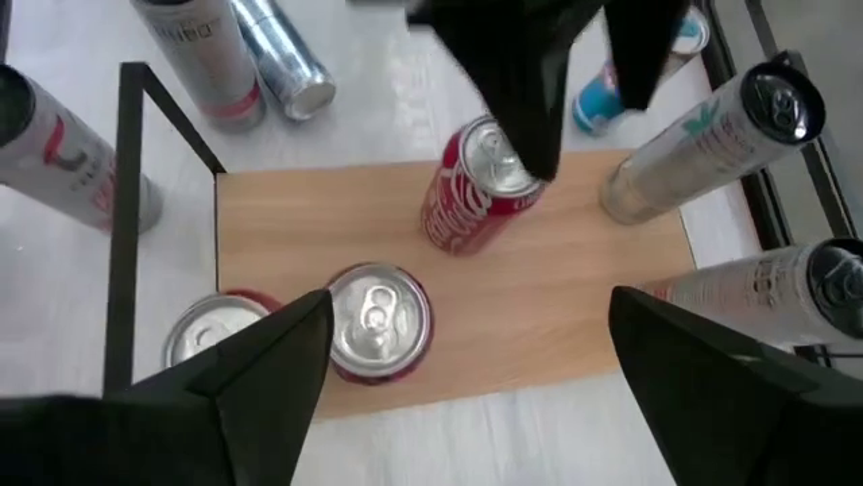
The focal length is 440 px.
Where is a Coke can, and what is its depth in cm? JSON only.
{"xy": [483, 189], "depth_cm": 24.6}
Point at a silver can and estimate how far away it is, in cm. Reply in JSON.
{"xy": [58, 162], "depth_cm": 24.9}
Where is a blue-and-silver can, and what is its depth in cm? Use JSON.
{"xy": [598, 107], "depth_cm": 42.2}
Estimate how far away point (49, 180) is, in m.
0.26
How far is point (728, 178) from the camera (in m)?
0.29
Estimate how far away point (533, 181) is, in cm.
25.0
